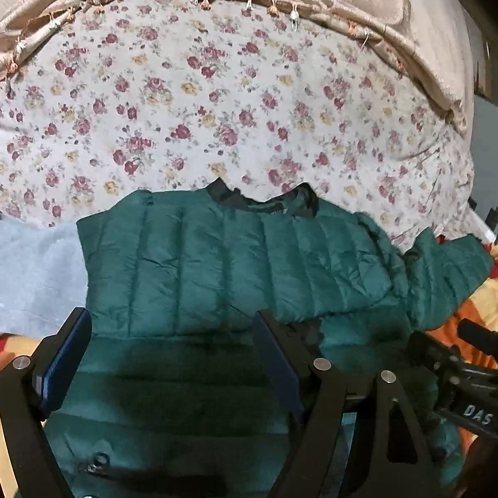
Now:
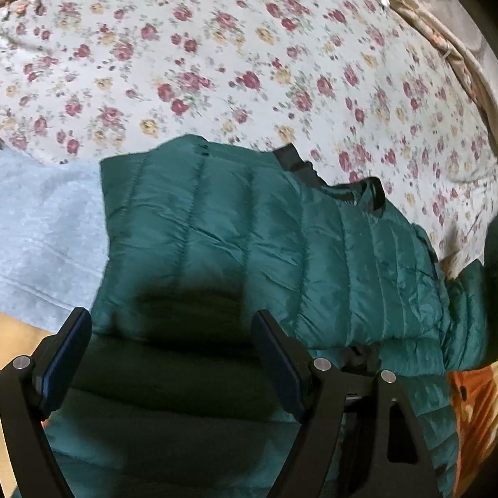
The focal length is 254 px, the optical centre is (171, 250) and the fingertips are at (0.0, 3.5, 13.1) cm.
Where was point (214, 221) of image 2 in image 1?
[154, 252]
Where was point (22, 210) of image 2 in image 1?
[27, 264]
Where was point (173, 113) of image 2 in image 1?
[127, 173]
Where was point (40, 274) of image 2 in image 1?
[45, 306]
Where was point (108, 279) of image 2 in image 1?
[89, 300]
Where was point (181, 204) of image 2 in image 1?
[131, 244]
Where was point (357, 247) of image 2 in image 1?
[277, 247]
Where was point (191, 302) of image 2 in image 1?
[145, 308]
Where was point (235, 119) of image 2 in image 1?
[175, 167]
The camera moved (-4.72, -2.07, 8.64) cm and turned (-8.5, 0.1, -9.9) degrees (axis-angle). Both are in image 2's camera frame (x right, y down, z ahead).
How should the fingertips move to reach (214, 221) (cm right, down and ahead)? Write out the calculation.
In image 1: (154, 252)
Lens distortion: small
With the camera's turn undone = (154, 252) rotated by (8.5, -0.1, 9.9) degrees = (157, 211)
Disparity in x = 157 - 214 = -57 px
Pixels from centre = 157 - 171 = -14 px
Depth = (focal length · move right - pixels from centre · move ahead) / disparity = (254 · (-4.72) - (-14) · 8.64) / (-57) = (-1198.88 - (-120.96)) / (-57) = -1077.92 / (-57) = 18.9 cm
Right of the camera = (x - centre x) · depth / focal length = (214 - 171) · 18.9 / 254 = 3.2 cm
Down from the camera = (y - centre y) · depth / focal length = (221 - 250) · 18.9 / 254 = -2.2 cm
From the fingertips = (right, down, depth) - fingertips = (3.2, -2.2, 18.9) - (0.0, 3.5, 13.1) = (3.2, -5.7, 5.8) cm
Is that point where the fingertips would close? no
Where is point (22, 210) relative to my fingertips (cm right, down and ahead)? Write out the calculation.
In image 1: (27, 264)
Lens distortion: too large to triangulate
Depth by eye ≈ 25.0 cm
Right of the camera ≈ -16.8 cm
Down from the camera ≈ -4.6 cm
From the fingertips = (right, down, depth) - fingertips = (-16.8, -4.6, 25.0) - (0.0, 3.5, 13.1) = (-16.8, -8.1, 11.9) cm
Is that point where the fingertips would close? no
